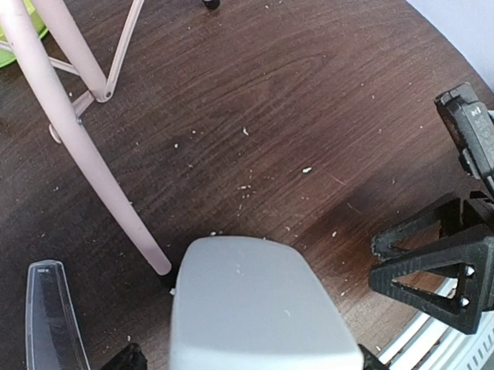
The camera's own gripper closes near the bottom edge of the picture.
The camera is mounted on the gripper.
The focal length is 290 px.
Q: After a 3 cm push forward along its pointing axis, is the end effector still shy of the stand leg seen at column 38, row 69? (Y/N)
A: Y
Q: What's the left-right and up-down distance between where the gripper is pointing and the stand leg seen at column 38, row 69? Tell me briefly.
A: About 8.6 cm left and 10.4 cm up.
